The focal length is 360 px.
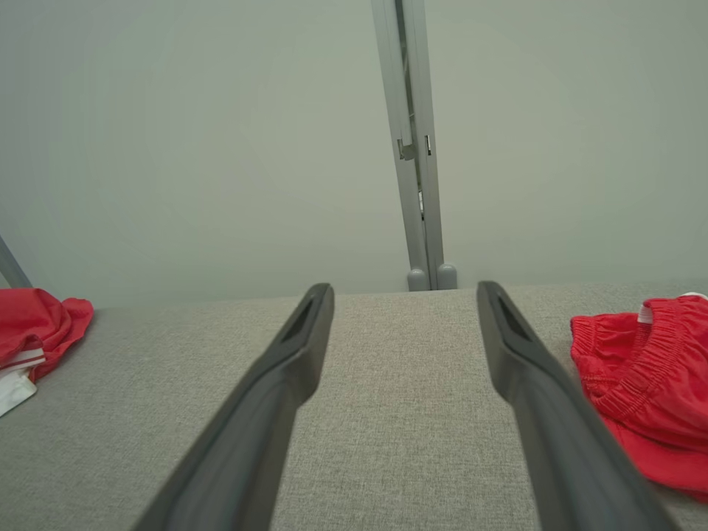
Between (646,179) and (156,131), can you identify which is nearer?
(646,179)

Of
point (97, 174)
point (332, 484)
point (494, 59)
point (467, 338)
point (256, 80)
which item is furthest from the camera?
point (97, 174)

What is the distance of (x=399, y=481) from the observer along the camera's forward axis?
8.72 inches

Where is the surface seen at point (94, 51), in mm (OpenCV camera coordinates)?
(-419, -346, 611)

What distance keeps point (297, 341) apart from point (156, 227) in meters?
0.764

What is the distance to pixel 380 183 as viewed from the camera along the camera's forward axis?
0.634m

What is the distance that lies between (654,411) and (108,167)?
0.849m

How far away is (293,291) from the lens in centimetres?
77.0

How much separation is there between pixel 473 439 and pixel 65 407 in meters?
0.357

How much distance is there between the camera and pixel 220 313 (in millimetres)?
460

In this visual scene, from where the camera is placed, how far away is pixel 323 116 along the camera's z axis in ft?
1.966

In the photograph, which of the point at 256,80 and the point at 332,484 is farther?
the point at 256,80

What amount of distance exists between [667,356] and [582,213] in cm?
48.2

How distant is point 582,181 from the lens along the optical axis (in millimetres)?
570

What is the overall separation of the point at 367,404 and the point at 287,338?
20.8cm

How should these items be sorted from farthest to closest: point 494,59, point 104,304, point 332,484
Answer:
point 104,304
point 494,59
point 332,484

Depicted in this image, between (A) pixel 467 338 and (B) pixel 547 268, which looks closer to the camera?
(A) pixel 467 338

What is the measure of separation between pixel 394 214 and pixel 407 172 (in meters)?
0.080

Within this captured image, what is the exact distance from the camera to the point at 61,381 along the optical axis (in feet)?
1.265

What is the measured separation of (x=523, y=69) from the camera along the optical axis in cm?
51.3

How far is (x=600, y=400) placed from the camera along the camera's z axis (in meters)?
0.209

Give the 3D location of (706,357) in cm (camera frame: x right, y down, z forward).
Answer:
(20.6, 5.4, 18.8)

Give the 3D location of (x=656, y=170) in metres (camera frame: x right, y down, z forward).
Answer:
(0.490, -0.154, 0.534)
